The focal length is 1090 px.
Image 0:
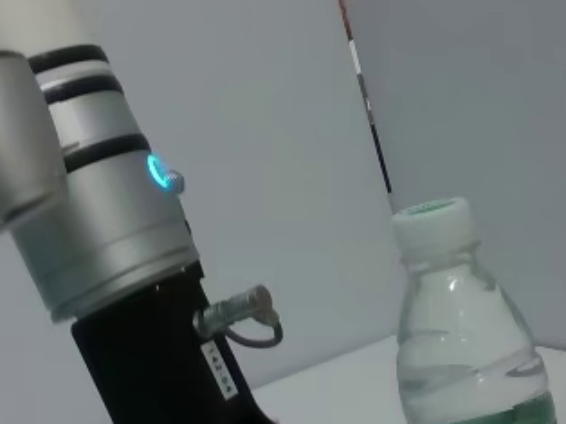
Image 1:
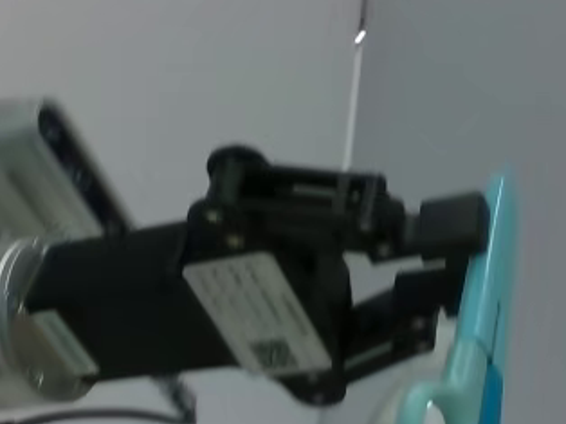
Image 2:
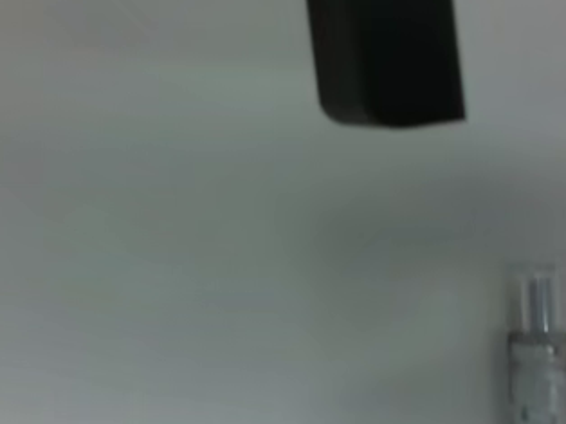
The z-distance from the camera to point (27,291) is 185 millimeters.
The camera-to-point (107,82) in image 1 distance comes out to 881 millimeters.
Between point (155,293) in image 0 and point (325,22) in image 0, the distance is 597 millimeters.
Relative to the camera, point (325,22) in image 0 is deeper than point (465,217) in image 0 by 496 millimeters.
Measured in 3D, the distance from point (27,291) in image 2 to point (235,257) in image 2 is 36 millimeters.
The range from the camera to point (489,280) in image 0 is 435 millimeters.
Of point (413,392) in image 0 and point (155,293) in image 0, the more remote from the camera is point (413,392) in image 0.
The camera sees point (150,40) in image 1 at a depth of 895 millimeters.
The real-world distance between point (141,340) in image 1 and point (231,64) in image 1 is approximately 577 millimeters.
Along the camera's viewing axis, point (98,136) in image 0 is 365 millimeters out.
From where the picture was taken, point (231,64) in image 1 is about 928 millimeters away.
